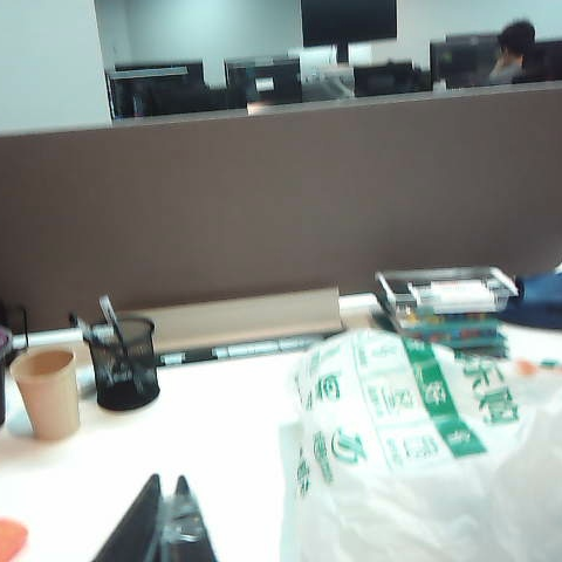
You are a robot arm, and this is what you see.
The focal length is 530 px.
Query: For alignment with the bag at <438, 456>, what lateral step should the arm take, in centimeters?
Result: right by 16 centimeters
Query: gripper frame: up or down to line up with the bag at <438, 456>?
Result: down
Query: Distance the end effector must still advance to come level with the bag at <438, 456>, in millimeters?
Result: roughly 200 millimeters
